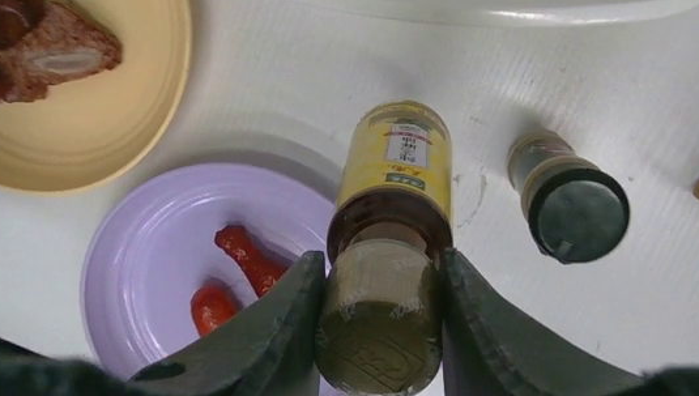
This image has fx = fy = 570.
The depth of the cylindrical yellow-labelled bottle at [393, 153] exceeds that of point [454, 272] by 52 mm.
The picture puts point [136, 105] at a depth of 347 mm.
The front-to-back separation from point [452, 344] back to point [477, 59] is 196 mm.
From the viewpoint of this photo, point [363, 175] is 167 mm away.
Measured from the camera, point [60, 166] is 358 mm away.
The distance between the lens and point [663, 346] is 343 mm.
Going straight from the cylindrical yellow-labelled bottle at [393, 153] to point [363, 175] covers 14 mm.
